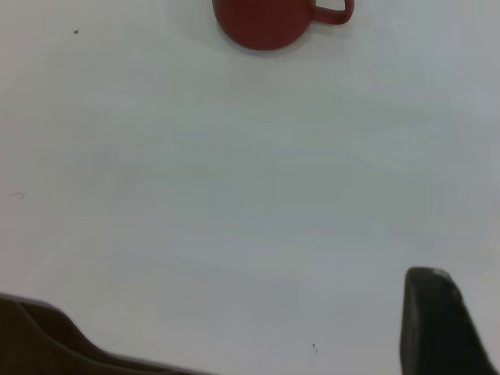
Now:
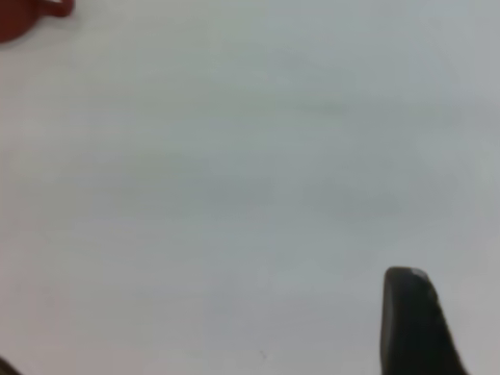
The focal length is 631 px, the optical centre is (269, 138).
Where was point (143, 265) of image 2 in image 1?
[208, 243]
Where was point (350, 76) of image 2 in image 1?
[432, 84]
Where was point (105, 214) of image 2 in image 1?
[176, 189]
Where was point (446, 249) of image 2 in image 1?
out of view
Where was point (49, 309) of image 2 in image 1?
[114, 274]
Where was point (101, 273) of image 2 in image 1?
[166, 246]
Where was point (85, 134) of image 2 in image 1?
[165, 110]
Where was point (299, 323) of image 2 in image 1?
[355, 322]
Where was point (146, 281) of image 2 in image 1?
[208, 260]
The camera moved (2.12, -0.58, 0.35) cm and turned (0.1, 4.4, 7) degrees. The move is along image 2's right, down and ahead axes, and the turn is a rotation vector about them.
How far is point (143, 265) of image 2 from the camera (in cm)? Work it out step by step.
In image 1: (208, 243)
Lens distortion: small
Corrected for the turn = (208, 243) rotated by (-0.1, -4.4, -7) degrees = (172, 255)
Shift in x = 172 - 143 = 29 px
Pixels from centre = 172 - 269 = -97 px
Depth = (focal length * move right - pixels from centre * move ahead) / shift = (631 * 2.12 - (-97) * 0.35) / 29 = (1337.72 - (-33.95)) / 29 = 1371.67 / 29 = 47.3 cm
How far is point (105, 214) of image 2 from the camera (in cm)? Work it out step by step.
In image 1: (176, 189)
Lens distortion: small
Corrected for the turn = (176, 189) rotated by (-0.1, -4.4, -7) degrees = (133, 205)
Shift in x = 133 - 105 = 28 px
Pixels from centre = 133 - 269 = -136 px
Depth = (focal length * move right - pixels from centre * move ahead) / shift = (631 * 2.12 - (-136) * 0.35) / 28 = (1337.72 - (-47.6)) / 28 = 1385.32 / 28 = 49.5 cm
